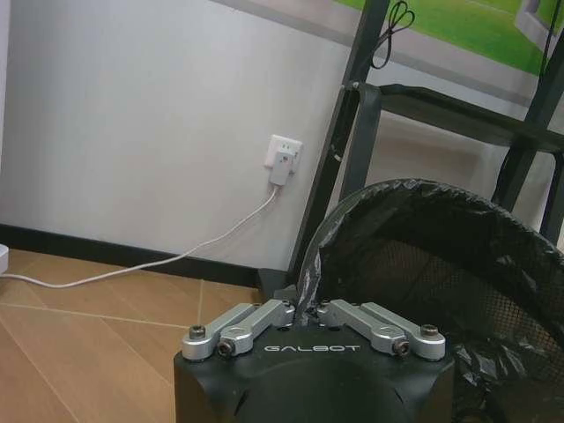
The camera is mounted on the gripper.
What is the direct line distance between the surface at 256,337 and the surface at 198,179?
around 80.1 centimetres

Does the surface at 487,166 lie beyond 200 centimetres of the camera? Reply YES or NO.
NO

How far does the camera sit from the surface at 86,138?
around 83.2 centimetres

Compute the depth of the surface at 256,337 in camera coordinates.
around 14.5 centimetres

